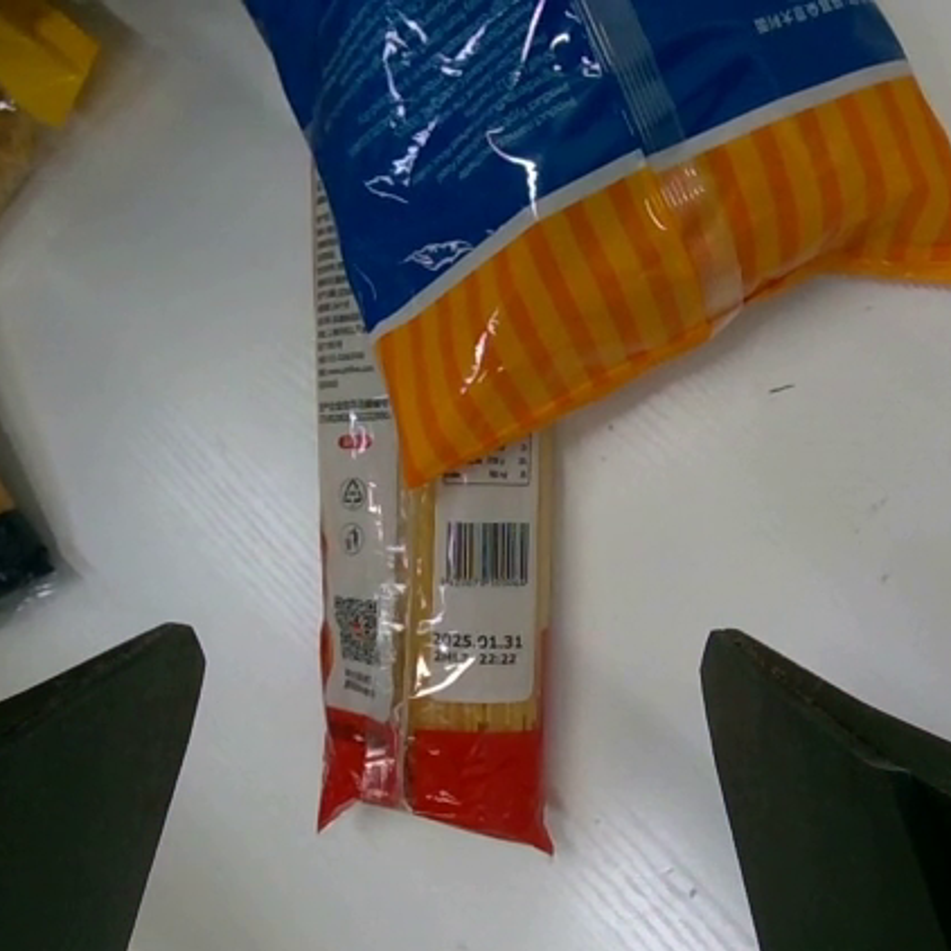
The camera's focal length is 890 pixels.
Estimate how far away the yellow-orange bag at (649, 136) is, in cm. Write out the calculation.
True span ≈ 16.3 cm
Edge pixels: (343, 238), (903, 52)
Span in pixels = √((903 - 343)² + (238 - 52)²) = 590 px
Depth = focal length · true span / span in pixels = 890 · 16.3 / 590 = 24.6 cm
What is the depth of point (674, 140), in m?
0.227
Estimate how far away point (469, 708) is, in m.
0.282
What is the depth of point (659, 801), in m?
0.297
